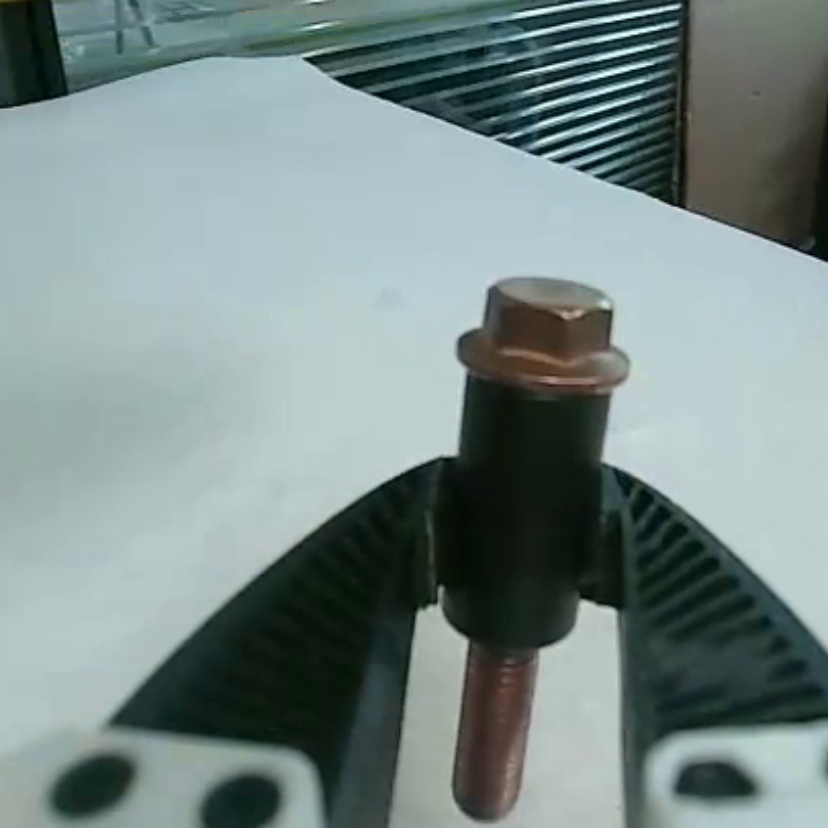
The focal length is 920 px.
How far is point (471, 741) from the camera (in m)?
0.138
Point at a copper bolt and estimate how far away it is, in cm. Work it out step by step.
Pixel: (497, 679)
Endpoints: (458, 730), (525, 738)
Apparent span = sqrt((525 - 458)^2 + (738 - 730)^2) = 67 px
Real span ≈ 1.0 cm
Distance from the camera = focal length * real span / apparent span = 920 * 1.0 / 67 = 13.7 cm
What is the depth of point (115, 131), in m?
0.626
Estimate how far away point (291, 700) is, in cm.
8.5
